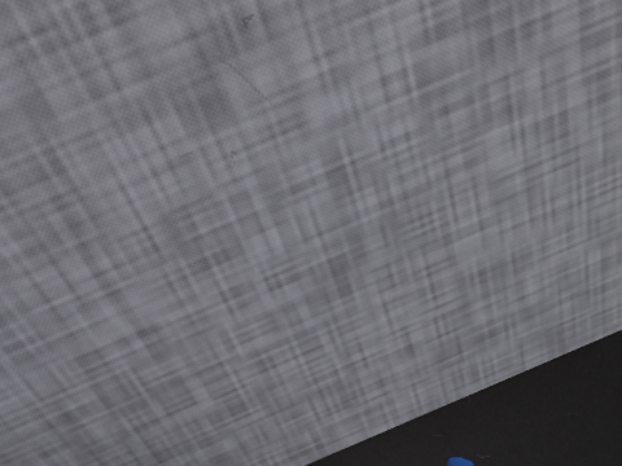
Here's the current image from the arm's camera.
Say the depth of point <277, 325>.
The camera is 4.2 inches from point <277, 325>.
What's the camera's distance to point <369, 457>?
The depth is 19.9 inches.
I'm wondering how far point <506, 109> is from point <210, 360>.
Roughly 2.4 inches.
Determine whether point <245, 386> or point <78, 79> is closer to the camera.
Point <78, 79> is in front.
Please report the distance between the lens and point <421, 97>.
Maybe 3.6 inches.
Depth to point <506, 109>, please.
Roughly 3.8 inches from the viewpoint.
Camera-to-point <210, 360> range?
I'd say 4.2 inches.
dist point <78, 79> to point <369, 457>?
The distance is about 18.8 inches.
